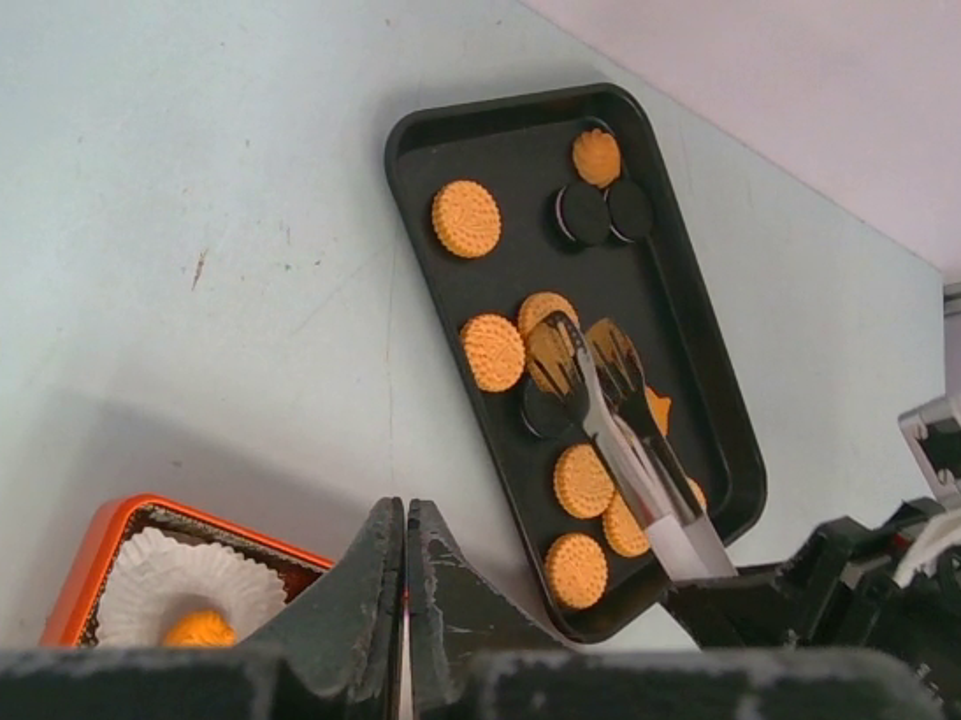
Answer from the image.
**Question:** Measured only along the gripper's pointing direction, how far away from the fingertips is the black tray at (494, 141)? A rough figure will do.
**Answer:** 38 cm more.

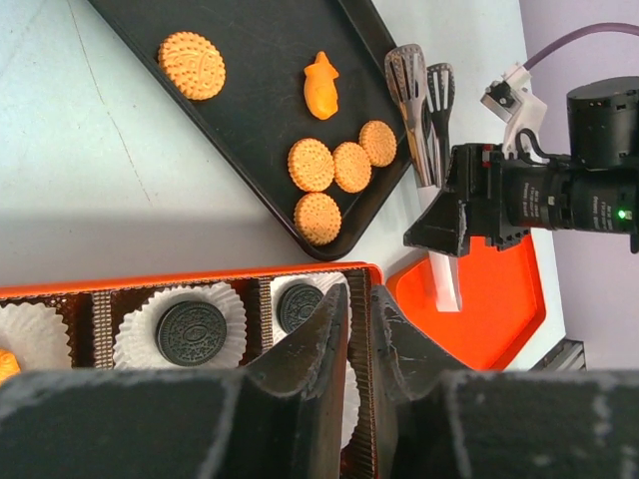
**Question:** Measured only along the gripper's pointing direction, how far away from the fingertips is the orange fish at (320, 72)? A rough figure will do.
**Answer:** 29 cm more.

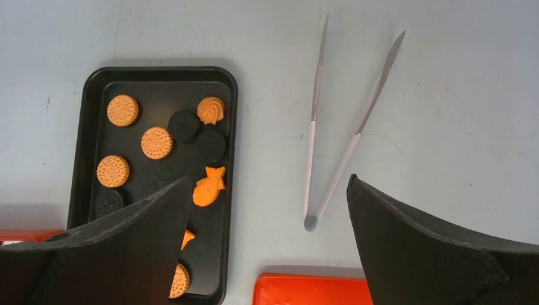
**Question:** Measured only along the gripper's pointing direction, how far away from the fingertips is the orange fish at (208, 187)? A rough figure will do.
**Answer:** 12 cm more.

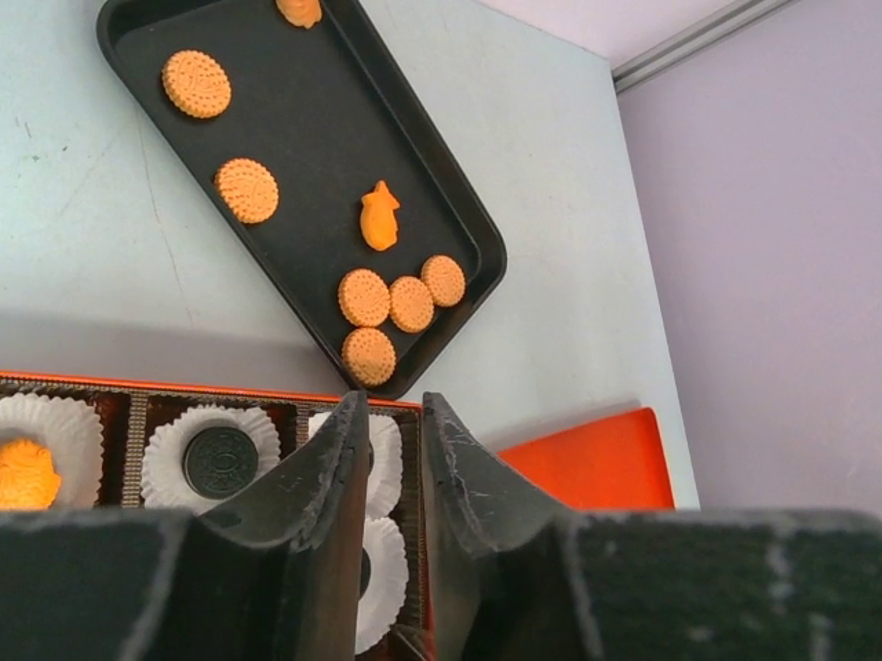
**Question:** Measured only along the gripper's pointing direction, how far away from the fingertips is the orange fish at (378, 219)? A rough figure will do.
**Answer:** 31 cm more.

